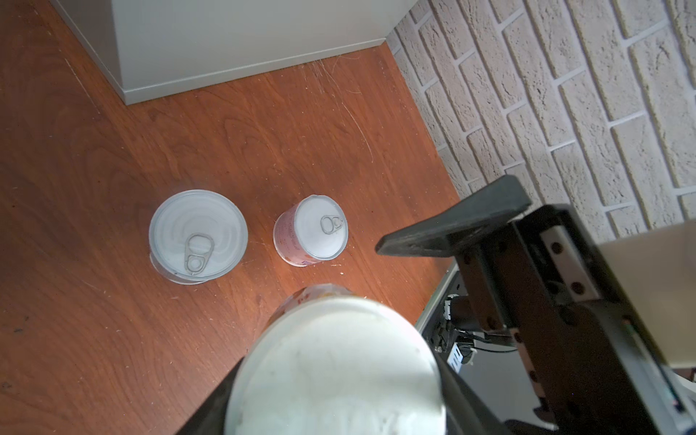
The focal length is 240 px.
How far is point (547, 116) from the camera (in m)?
0.511
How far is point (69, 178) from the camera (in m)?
0.214
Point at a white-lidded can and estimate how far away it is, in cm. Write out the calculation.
Position in the image: (199, 234)
Endpoints: (195, 189), (201, 282)
Span in the image = sqrt((201 - 195)^2 + (282 - 189)^2) = 93 px
Physical span ≈ 7.5 cm
Depth = focal length * physical span / span in the image = 240 * 7.5 / 93 = 19.4 cm
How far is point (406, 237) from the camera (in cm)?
12.8
